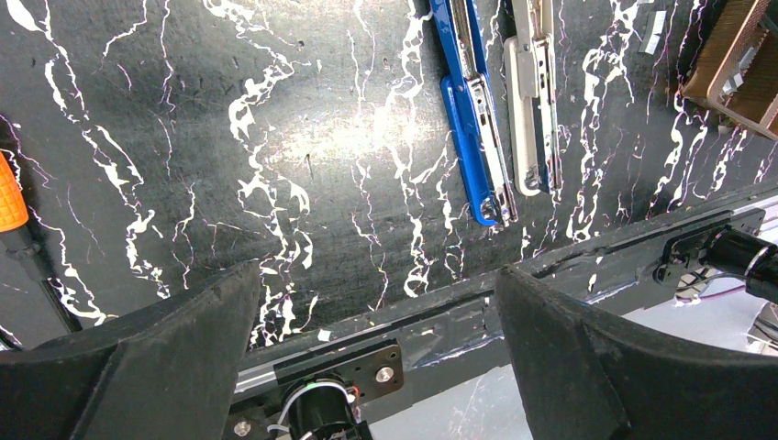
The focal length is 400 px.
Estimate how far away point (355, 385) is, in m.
0.427
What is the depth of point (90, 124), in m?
0.247
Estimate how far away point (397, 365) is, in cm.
43.8
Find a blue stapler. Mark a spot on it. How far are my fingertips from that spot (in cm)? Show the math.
Where the fingertips would meet: pixel (375, 271), depth ≈ 14.9 cm
Blue stapler: pixel (468, 101), depth ≈ 31.2 cm
Ahead = object depth − fingertip depth = 31.2 − 14.9 = 16.3 cm
Right of the fingertips ≈ 7.1 cm
Down from the fingertips ≈ -11.4 cm
Straight-line distance = √(ahead² + right² + down²) = √(16.3² + 7.1² + (-11.4)²) = 21.1 cm
